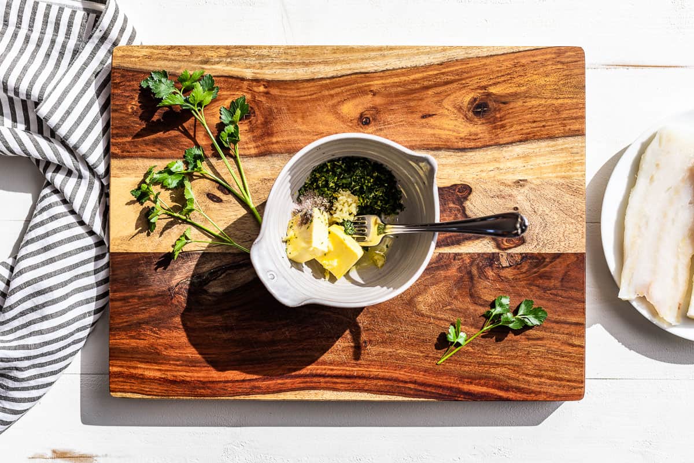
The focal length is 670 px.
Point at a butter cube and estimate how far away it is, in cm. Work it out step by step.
Pixel: (340, 252)
Edges: (337, 278), (342, 228)
Size in the image = √((342 - 337)² + (278 - 228)²) = 50 px
Actual size ≈ 4.2 cm
Distance from the camera = focal length · actual size / size in the image = 670 · 4.2 / 50 = 56.3 cm
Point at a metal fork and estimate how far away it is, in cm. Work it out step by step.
Pixel: (471, 226)
Edges: (354, 230), (527, 223)
Size in the image = √((527 - 354)² + (230 - 223)²) = 173 px
Actual size ≈ 13.1 cm
Distance from the camera = focal length · actual size / size in the image = 670 · 13.1 / 173 = 50.7 cm
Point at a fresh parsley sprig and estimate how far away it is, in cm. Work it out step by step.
Pixel: (195, 103)
Edges: (162, 70), (261, 221)
Size in the image = √((261 - 162)² + (221 - 70)²) = 181 px
Actual size ≈ 16.0 cm
Distance from the camera = focal length · actual size / size in the image = 670 · 16.0 / 181 = 59.2 cm
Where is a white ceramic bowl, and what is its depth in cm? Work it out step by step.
Pixel: (364, 278)
Edges: (267, 287), (435, 162)
Size in the image = √((435 - 267)² + (287 - 162)²) = 209 px
Actual size ≈ 17.4 cm
Distance from the camera = focal length · actual size / size in the image = 670 · 17.4 / 209 = 55.8 cm
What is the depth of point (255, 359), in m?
0.612
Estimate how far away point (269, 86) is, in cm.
60.6
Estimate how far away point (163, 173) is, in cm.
59.5
